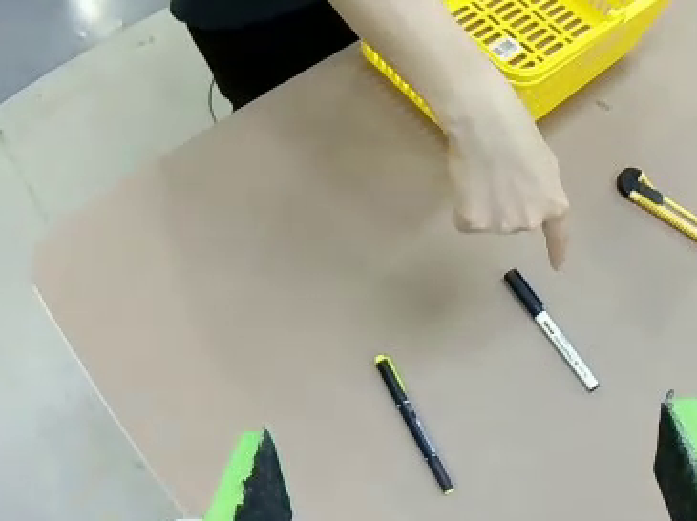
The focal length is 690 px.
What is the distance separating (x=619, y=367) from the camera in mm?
612

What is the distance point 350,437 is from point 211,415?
0.400ft

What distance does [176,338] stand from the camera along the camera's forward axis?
61.4cm

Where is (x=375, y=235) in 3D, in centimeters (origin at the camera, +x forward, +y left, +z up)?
(66.1, -2.5, 2.4)

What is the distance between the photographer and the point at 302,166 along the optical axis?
69.0 centimetres

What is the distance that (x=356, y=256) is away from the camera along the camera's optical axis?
652mm

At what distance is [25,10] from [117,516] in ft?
5.00

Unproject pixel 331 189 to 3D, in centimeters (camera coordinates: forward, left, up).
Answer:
(68.1, 1.7, 6.9)

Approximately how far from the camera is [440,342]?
619mm

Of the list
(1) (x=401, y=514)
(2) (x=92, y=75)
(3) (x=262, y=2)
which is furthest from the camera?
(2) (x=92, y=75)

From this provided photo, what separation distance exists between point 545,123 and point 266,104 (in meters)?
0.30

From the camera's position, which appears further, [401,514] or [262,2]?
[262,2]

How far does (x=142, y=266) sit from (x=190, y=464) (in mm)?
193

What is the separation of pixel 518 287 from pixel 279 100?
12.50 inches

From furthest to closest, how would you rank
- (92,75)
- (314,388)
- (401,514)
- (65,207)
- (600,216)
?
(92,75) > (65,207) > (600,216) > (314,388) > (401,514)

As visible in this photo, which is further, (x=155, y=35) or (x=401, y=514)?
(x=155, y=35)

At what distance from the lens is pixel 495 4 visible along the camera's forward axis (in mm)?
788

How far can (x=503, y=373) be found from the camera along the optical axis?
608mm

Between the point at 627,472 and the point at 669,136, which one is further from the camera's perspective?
the point at 669,136

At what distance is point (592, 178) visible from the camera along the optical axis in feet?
2.29

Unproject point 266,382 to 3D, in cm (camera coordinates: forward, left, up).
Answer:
(60.0, 7.3, -10.7)

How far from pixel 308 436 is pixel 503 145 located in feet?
0.96

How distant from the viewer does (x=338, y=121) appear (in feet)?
2.34
